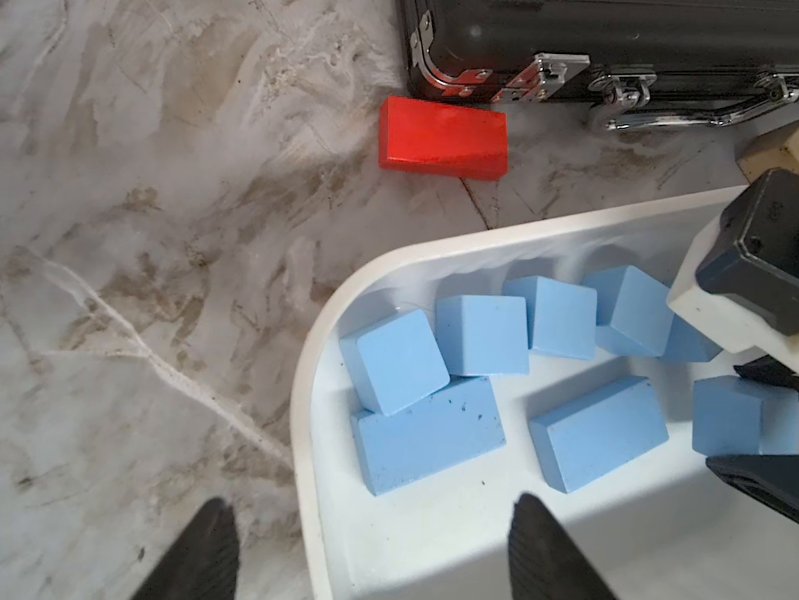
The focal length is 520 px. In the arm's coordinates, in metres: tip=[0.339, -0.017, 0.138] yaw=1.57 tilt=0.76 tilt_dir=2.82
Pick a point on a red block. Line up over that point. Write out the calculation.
Red block: at (444, 139)
Where the gripper would land: (290, 432)
Gap right in the picture ~ 0.064 m
Gap up in the picture ~ 0.118 m
Picture right, in the arm's axes = (cos(yaw), sin(yaw)) = (cos(1.57), sin(1.57)) = (0.001, 1.000)
Picture up, in the arm's axes = (-sin(yaw), cos(yaw)) = (-1.000, 0.001)
Move = gap right * picture right + gap up * picture up = 0.064 * (0.001, 1.000) + 0.118 * (-1.000, 0.001) = (-0.118, 0.064) m
Target = tip + move = (0.339, -0.017) + (-0.118, 0.064) = (0.221, 0.047) m
Length of the move = sqrt((-0.118)**2 + 0.064**2) = 0.134 m
Lined up before moving (within 0.02 m)? 0.134 >= 0.02, so no
